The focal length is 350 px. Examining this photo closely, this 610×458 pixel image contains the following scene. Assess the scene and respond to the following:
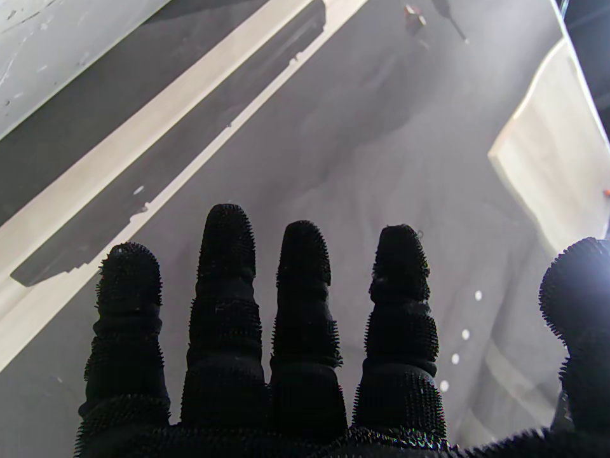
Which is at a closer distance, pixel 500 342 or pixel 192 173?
pixel 192 173

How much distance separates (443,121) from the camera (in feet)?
2.32

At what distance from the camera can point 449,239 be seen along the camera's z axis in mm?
701

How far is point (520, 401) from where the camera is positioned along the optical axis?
79.1 cm

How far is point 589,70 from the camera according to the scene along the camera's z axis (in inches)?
116.58

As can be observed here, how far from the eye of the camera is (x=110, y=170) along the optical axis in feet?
1.32

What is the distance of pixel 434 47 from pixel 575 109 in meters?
0.56

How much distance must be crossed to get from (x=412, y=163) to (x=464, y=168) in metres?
0.15

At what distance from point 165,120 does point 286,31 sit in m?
0.24

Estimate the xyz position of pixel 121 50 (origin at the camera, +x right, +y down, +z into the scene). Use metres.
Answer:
(-0.221, -0.215, 0.414)

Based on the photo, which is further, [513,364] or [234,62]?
[513,364]

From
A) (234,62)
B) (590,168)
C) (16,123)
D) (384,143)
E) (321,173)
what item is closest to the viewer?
(16,123)

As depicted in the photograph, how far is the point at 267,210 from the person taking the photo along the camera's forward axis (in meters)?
0.51

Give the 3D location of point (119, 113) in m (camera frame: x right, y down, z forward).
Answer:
(-0.222, -0.138, 0.411)

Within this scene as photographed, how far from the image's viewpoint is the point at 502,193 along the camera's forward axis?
79.7cm

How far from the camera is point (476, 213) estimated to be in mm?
747

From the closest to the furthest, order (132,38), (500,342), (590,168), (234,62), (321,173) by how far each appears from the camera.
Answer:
1. (132,38)
2. (234,62)
3. (321,173)
4. (500,342)
5. (590,168)

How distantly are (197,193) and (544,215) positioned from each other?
2.805 ft

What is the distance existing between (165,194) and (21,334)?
213 mm

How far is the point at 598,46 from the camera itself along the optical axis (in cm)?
294.7

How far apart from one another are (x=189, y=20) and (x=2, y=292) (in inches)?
15.50

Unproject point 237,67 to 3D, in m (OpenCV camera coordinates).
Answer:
(-0.095, -0.228, 0.493)
